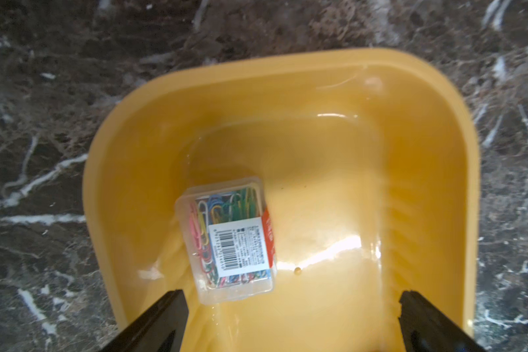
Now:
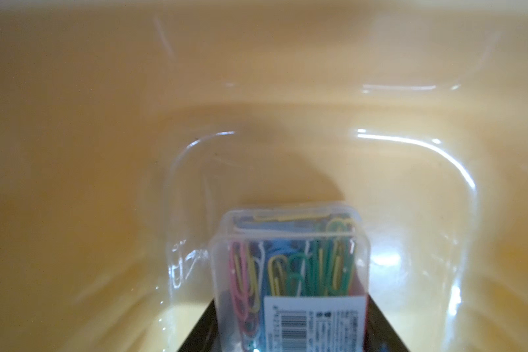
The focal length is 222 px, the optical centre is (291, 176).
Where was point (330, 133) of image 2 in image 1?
[280, 120]
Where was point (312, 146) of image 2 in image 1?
[272, 129]
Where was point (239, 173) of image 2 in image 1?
[232, 152]
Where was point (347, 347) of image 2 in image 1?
moved
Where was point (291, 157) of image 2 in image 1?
[261, 137]
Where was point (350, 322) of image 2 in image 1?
moved
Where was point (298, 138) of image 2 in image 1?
[263, 125]
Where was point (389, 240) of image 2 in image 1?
[326, 178]
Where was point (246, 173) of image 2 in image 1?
[236, 151]
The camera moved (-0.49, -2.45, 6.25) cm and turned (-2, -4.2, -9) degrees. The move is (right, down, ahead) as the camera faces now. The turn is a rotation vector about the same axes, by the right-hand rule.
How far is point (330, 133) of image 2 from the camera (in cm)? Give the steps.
In image 1: (280, 120)
Lens distortion: small
With the camera's turn undone = (280, 120) rotated by (2, 4.2, 9) degrees = (306, 112)
Parallax in x = 306 − 330 = -24 px
Pixels from centre = 306 − 291 = 15 px
Depth = (focal length × move right − pixels from centre × move ahead) / parallax = (222 × (-0.49) − 15 × 6.25) / (-24) = (-108.78 − 93.75) / (-24) = -202.53 / (-24) = 8.4 cm
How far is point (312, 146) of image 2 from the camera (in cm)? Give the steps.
In image 1: (272, 129)
Lens distortion: small
With the camera's turn undone = (272, 129) rotated by (2, 4.2, 9) degrees = (296, 120)
Parallax in y = 120 − 146 = -26 px
Pixels from centre = 120 − 176 = -56 px
Depth = (focal length × move down − pixels from centre × move ahead) / parallax = (222 × (-2.45) − (-56) × 6.25) / (-26) = (-543.9 − (-350)) / (-26) = -193.9 / (-26) = 7.5 cm
